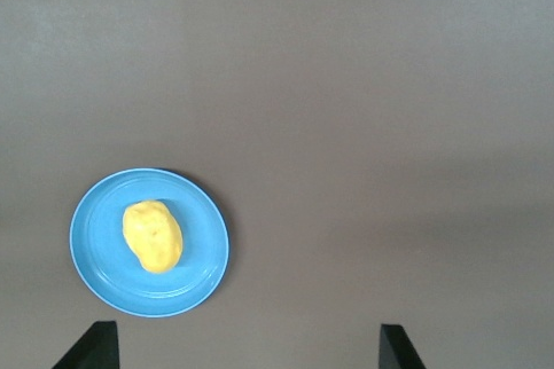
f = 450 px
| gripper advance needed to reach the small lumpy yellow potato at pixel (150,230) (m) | 0.352 |
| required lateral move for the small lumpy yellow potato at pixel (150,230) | left |
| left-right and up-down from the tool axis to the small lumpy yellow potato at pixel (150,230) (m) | 0.140 to the left; 0.049 down |
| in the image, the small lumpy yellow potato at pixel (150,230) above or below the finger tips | above |
